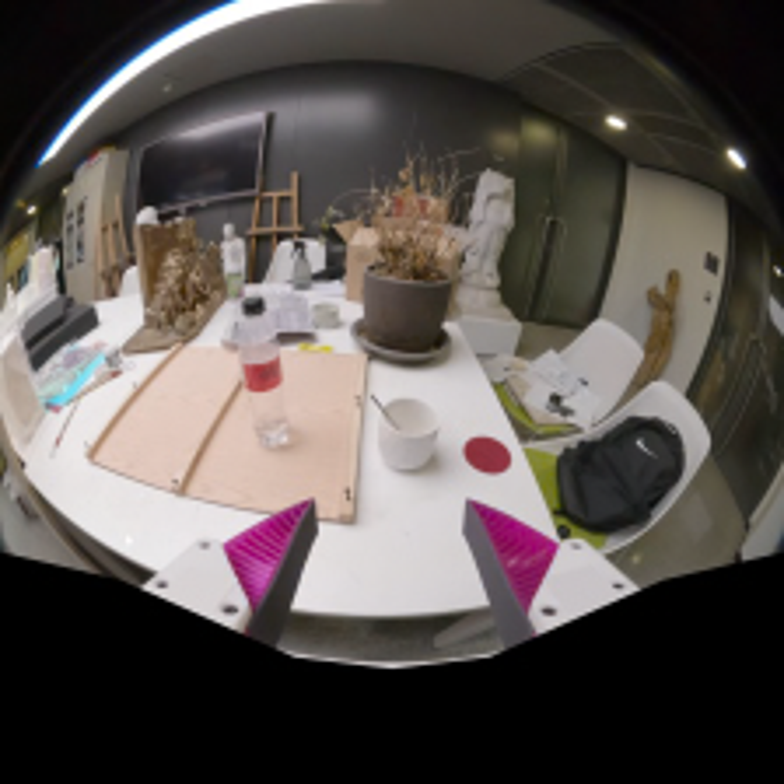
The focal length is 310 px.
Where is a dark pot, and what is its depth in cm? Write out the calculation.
Pixel: (397, 313)
Endpoints: (366, 305), (442, 319)
Span in the image = sqrt((442 - 366)**2 + (319 - 305)**2) = 77 px
Real span ~ 18.5 cm
Depth = focal length * real span / span in the image = 310 * 18.5 / 77 = 74.5 cm
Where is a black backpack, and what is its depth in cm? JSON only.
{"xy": [610, 484], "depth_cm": 68.7}
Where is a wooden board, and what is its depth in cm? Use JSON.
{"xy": [190, 432], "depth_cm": 47.3}
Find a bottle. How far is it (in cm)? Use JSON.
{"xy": [257, 337], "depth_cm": 36.9}
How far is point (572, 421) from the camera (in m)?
1.034
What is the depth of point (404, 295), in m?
0.659
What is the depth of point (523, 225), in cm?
264.4
